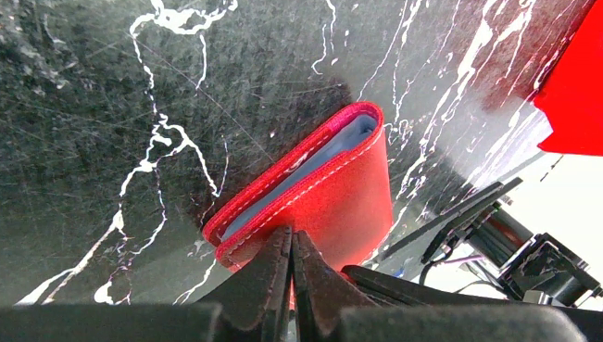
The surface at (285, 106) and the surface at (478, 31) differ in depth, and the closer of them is the surface at (285, 106).
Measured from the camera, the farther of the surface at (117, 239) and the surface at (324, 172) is the surface at (324, 172).
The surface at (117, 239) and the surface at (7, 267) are 2.6 cm apart.
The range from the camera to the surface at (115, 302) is 13.1 cm.
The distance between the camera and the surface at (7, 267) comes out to 9.3 cm.
